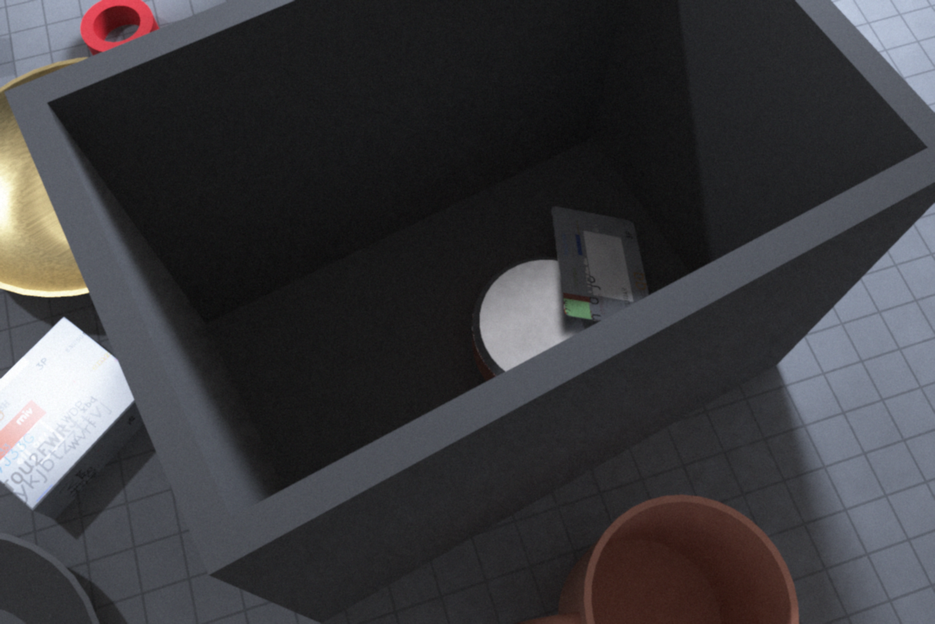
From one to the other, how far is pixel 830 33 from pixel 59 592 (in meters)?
0.447

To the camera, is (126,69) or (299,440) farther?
(299,440)

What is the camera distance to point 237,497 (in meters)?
0.300

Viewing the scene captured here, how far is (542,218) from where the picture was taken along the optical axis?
0.554m

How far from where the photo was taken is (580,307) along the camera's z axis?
480mm

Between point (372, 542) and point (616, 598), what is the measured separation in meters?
0.176

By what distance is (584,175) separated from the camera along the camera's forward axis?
0.567 meters

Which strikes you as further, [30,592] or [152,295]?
[30,592]

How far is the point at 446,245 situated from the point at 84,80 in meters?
0.258

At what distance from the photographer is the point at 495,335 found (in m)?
0.485

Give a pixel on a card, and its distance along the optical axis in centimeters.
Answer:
[597, 264], 50.6 centimeters

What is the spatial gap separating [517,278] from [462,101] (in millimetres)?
104

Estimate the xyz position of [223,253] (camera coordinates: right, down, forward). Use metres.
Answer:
(-0.132, -0.032, 0.470)

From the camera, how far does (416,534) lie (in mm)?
380

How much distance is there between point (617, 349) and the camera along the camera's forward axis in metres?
0.287

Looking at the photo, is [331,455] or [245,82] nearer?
[245,82]

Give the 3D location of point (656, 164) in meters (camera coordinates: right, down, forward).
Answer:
(0.111, -0.087, 0.514)

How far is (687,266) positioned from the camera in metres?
0.539
